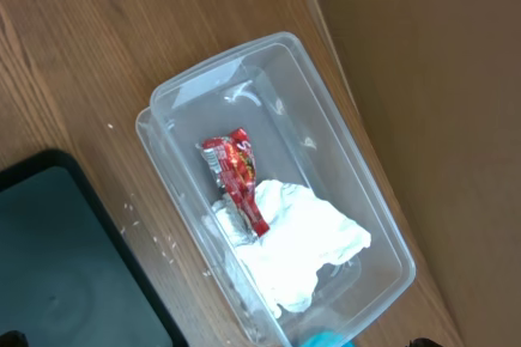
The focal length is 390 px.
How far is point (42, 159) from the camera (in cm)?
41.6
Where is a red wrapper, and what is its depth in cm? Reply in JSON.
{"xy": [226, 150], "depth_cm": 46.5}
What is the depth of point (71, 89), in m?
0.437
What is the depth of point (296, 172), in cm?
52.0
